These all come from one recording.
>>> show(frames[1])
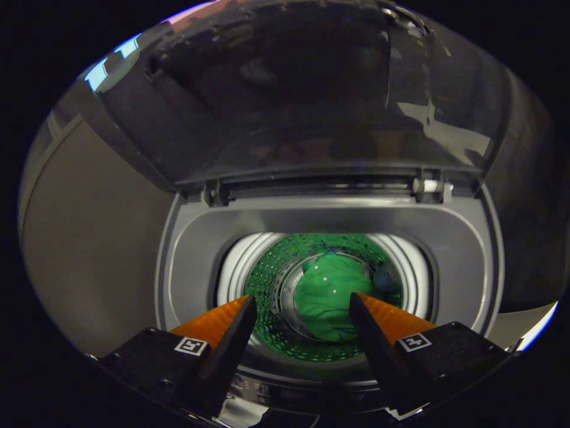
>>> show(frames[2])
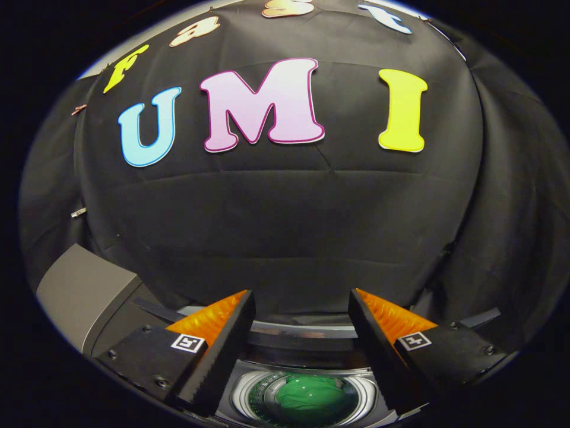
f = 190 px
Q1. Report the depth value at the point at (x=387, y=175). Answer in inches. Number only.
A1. 19.8

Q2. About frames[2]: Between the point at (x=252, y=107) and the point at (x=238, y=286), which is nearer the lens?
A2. point at (x=252, y=107)

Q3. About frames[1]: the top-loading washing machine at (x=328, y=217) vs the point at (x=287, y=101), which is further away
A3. top-loading washing machine at (x=328, y=217)

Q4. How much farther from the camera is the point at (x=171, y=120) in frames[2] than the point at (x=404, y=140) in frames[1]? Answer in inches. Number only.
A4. 13.8

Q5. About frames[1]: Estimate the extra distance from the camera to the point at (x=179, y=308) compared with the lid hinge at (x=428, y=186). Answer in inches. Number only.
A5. 1.0

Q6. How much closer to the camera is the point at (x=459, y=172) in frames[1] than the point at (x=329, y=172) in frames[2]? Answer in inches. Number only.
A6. 15.2

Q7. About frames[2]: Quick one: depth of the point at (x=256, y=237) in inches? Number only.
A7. 25.0

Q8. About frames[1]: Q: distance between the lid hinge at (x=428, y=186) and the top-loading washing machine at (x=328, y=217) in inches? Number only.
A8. 4.8

